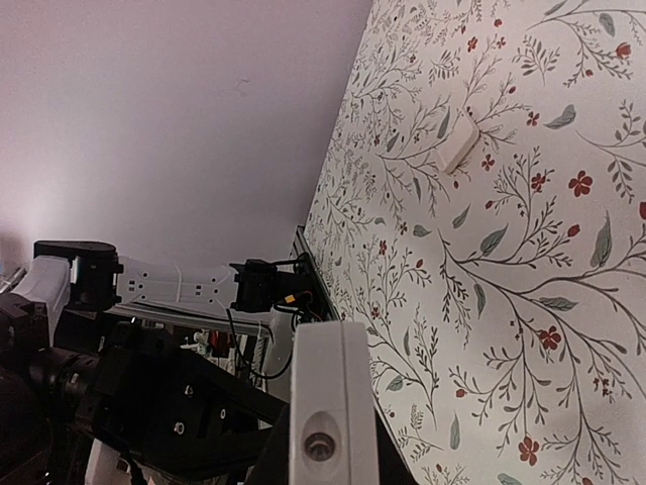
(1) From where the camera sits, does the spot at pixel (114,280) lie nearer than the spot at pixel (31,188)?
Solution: Yes
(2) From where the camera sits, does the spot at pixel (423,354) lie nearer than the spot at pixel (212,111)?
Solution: Yes
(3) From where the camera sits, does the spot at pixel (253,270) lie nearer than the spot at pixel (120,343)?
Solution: No
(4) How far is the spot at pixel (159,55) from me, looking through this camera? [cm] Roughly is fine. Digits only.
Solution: 58
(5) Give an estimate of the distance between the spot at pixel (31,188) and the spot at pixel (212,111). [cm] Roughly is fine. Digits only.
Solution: 48
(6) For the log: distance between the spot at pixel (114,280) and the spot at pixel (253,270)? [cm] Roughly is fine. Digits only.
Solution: 22
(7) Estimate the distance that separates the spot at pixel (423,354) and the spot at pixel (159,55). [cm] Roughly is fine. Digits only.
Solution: 71
